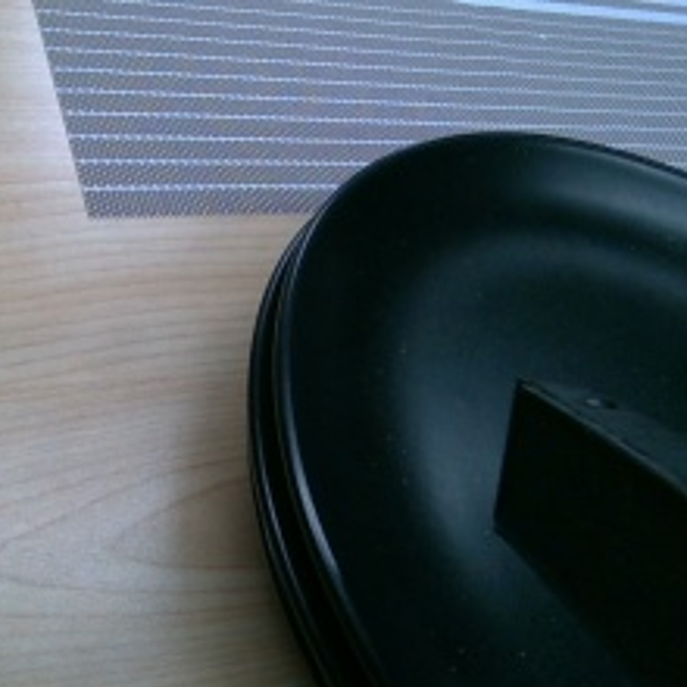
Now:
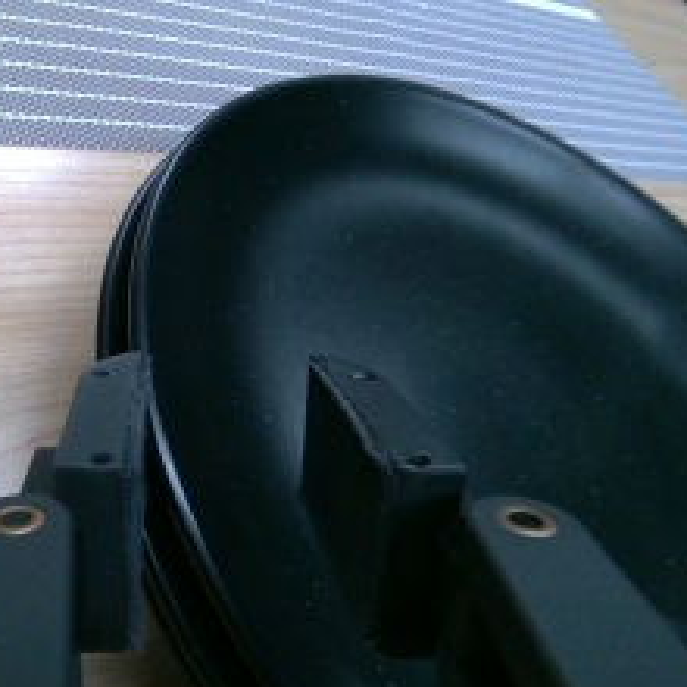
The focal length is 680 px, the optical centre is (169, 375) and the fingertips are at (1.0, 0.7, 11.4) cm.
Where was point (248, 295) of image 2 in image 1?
[382, 358]
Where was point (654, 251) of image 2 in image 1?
out of view
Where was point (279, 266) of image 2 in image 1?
[412, 327]
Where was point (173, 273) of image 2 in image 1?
[314, 341]
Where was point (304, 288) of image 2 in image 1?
[438, 349]
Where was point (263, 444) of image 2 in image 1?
[402, 508]
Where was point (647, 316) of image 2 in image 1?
out of view
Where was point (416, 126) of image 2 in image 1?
[548, 178]
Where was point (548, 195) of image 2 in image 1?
out of view
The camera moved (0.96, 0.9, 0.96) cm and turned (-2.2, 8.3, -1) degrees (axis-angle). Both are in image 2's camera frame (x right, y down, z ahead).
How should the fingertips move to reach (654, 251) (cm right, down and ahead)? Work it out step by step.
Match in image 1: out of view, so can't triangulate
Depth by eye ≈ 21.4 cm
Right of the camera = (x − centre x) × depth / focal length = (654 − 169) × 21.4 / 680 = 15.3 cm
Down from the camera = (y − centre y) × depth / focal length = (251 − 375) × 21.4 / 680 = -3.9 cm
Offset = (right, down, depth) − fingertips = (15.3, -3.9, 21.4) − (1.0, 0.7, 11.4) = (14.3, -4.6, 10.0) cm
If I closed now, would that point be between the fingertips? no
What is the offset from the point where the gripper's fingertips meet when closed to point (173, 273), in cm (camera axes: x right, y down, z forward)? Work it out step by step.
Match in image 1: (314, 341)
Lens distortion: small
With the camera's turn undone = (314, 341) rotated by (2.2, -8.3, 1) degrees = (214, 317)
Disparity in y = 317 − 273 = 44 px
Pixels from centre = 317 − 375 = -58 px
Depth = (focal length × move down − pixels from centre × move ahead) / disparity = (680 × 0.9 − (-58) × 0.96) / 44 = (612 − (-55.68)) / 44 = 667.68 / 44 = 15.2 cm
Right of the camera = (x − centre x) × depth / focal length = (173 − 169) × 15.2 / 680 = 0.1 cm
Down from the camera = (y − centre y) × depth / focal length = (273 − 375) × 15.2 / 680 = -2.3 cm
Offset = (right, down, depth) − fingertips = (0.1, -2.3, 15.2) − (1.0, 0.7, 11.4) = (-0.9, -3.0, 3.8) cm
If I closed now, would that point be between the fingertips? no
